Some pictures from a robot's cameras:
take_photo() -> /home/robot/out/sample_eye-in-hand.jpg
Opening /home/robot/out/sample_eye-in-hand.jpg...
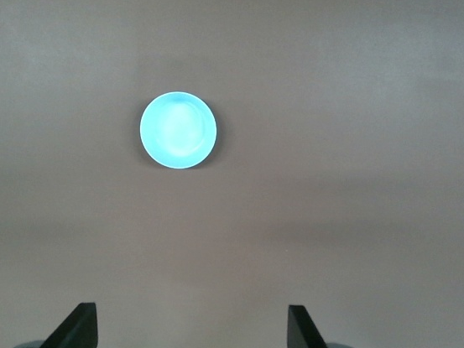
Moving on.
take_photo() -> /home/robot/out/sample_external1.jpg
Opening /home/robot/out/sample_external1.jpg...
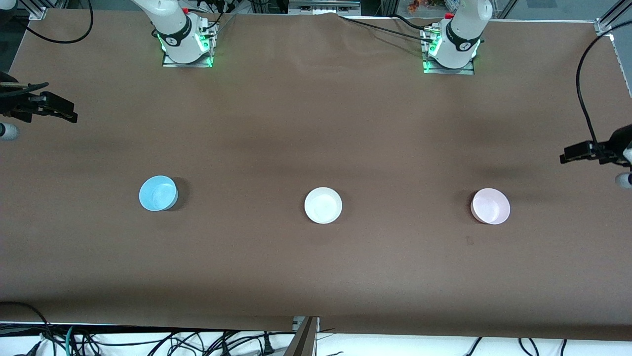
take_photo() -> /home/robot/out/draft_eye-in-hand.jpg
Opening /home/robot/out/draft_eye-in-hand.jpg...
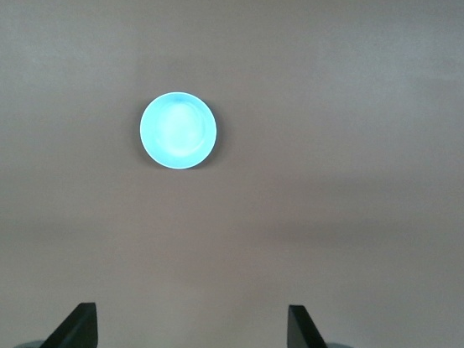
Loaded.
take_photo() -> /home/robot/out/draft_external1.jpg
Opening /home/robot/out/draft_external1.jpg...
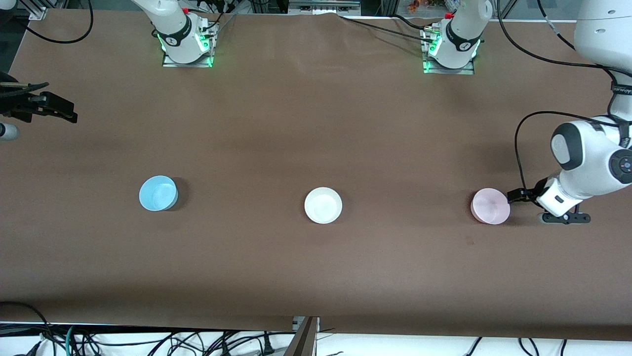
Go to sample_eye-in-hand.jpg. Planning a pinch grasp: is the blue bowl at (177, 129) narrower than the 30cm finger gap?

yep

